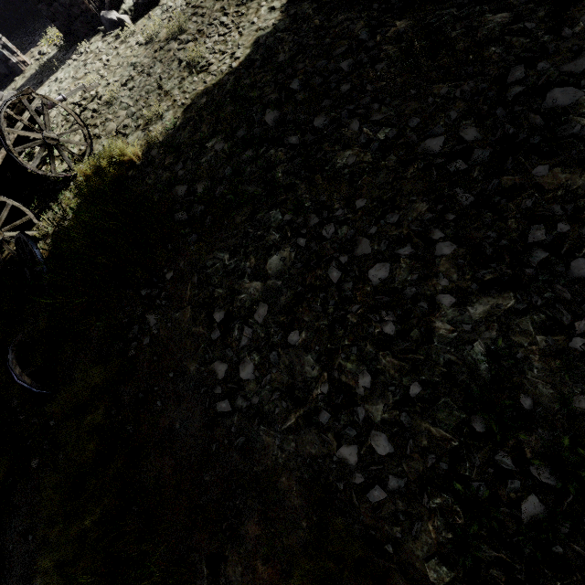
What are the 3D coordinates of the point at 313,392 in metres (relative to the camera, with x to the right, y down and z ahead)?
(0.18, 0.83, 2.43)

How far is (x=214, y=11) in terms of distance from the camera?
5605 millimetres

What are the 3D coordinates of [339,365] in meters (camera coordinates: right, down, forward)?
(0.39, 0.61, 2.44)

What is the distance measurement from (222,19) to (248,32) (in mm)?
862

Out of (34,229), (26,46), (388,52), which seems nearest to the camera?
(388,52)

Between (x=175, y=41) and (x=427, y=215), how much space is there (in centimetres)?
629

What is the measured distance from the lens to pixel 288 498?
2221 millimetres

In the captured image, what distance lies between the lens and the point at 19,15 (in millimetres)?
9461

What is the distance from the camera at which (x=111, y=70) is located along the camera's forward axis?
20.4 ft

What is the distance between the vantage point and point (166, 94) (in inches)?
200

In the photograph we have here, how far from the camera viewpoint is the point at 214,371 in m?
2.84

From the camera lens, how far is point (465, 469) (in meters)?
1.90

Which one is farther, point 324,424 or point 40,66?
point 40,66

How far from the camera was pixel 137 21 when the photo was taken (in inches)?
264

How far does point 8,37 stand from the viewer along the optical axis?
937cm

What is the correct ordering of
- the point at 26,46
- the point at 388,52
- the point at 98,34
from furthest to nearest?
the point at 26,46, the point at 98,34, the point at 388,52

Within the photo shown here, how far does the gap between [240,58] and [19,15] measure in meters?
10.7

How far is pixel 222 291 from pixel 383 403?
1.92 meters

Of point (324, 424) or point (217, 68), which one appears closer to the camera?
point (324, 424)

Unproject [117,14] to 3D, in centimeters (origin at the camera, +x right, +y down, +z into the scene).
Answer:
(-412, -655, 688)

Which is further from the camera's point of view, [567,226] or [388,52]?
[388,52]

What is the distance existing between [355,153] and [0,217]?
17.6 ft

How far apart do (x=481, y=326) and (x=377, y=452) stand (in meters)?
1.18
